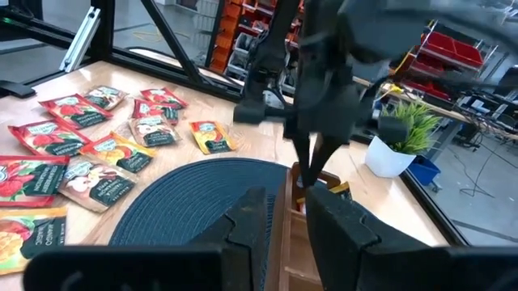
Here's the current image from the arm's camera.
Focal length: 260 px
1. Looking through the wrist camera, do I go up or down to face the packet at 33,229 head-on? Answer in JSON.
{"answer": "down"}
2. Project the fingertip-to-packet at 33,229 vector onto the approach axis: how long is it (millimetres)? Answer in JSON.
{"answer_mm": 97}
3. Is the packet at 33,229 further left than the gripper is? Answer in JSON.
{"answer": true}
